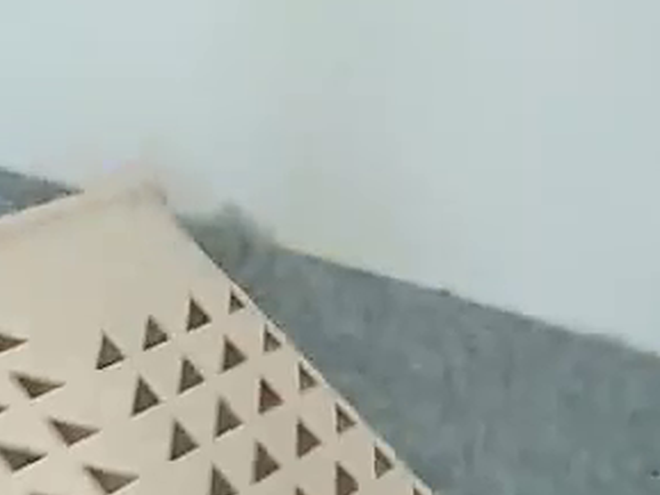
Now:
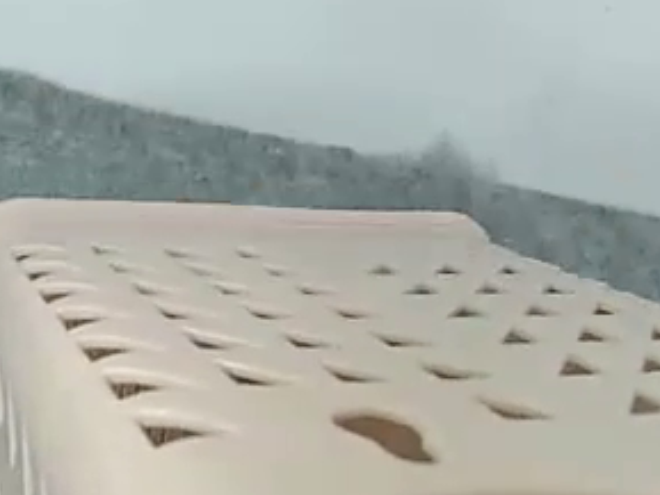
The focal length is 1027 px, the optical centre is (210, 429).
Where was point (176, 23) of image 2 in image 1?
[8, 89]
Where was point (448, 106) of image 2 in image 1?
[238, 178]
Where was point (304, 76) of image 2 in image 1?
[118, 144]
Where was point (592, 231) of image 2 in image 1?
[354, 289]
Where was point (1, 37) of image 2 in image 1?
out of view
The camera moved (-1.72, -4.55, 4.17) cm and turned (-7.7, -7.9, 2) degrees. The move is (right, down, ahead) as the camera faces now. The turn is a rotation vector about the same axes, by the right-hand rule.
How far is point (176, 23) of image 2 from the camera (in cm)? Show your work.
Match in image 1: (8, 89)
Lens distortion: small
With the camera's turn undone = (8, 89) rotated by (7.7, 7.9, -2) degrees = (131, -59)
Parallax in y = -59 - 23 = -82 px
Pixels from centre = -59 - 429 = -488 px
Depth = (focal length × move down - pixels from centre × move ahead) / parallax = (1027 × (-4.55) - (-488) × 4.17) / (-82) = (-4672.85 - (-2034.96)) / (-82) = -2637.89 / (-82) = 32.2 cm
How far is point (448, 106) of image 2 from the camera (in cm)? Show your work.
Match in image 1: (238, 178)
Lens distortion: small
With the camera's turn undone = (238, 178) rotated by (7.7, 7.9, -2) degrees = (374, 18)
Parallax in y = 18 - 106 = -88 px
Pixels from centre = 18 - 429 = -411 px
Depth = (focal length × move down - pixels from centre × move ahead) / parallax = (1027 × (-4.55) - (-411) × 4.17) / (-88) = (-4672.85 - (-1713.87)) / (-88) = -2958.98 / (-88) = 33.6 cm
